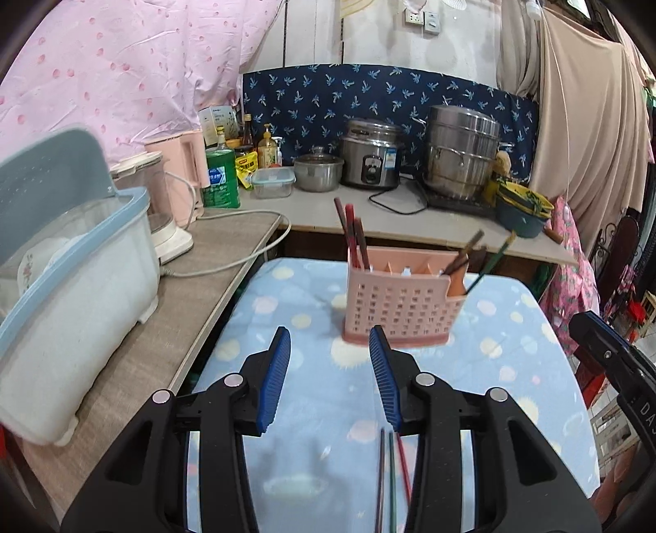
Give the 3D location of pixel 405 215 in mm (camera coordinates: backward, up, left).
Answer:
(-733, 152, -233)

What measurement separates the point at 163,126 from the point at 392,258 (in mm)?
755

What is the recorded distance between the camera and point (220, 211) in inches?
25.60

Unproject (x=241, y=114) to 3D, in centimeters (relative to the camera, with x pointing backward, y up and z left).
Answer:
(-102.2, 74.3, 42.8)

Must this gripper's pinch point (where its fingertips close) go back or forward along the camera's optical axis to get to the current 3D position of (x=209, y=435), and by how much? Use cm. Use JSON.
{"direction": "back", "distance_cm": 8.1}

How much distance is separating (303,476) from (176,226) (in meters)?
0.564

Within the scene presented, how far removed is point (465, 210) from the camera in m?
0.775

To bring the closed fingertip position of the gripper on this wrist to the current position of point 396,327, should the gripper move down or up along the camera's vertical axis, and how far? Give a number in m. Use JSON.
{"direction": "down", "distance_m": 0.058}

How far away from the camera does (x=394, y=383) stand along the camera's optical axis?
0.076 metres

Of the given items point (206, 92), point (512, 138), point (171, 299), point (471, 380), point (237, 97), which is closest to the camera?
point (471, 380)

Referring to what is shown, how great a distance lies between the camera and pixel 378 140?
78.9 cm

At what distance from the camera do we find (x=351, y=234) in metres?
0.267

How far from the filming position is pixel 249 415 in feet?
0.207

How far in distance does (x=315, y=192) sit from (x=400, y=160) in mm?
345

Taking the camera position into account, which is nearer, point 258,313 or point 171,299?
point 171,299

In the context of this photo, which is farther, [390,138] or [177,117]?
[390,138]

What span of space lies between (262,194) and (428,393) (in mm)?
814

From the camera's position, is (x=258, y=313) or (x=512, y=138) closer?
(x=258, y=313)

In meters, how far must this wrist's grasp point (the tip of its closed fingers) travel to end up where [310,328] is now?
0.294

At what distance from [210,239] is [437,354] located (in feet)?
1.690

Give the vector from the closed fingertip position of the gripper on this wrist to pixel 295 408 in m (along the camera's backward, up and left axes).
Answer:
(-0.164, -0.155, 0.044)

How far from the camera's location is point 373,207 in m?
0.778

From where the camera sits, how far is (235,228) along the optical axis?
57.5 cm

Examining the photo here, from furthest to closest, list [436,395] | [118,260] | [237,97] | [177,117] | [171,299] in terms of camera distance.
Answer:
[237,97] > [177,117] > [171,299] > [118,260] > [436,395]

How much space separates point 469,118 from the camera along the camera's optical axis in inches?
23.58

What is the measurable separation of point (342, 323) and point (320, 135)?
958 millimetres

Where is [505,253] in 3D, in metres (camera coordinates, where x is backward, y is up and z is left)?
(-0.612, 0.037, -0.521)
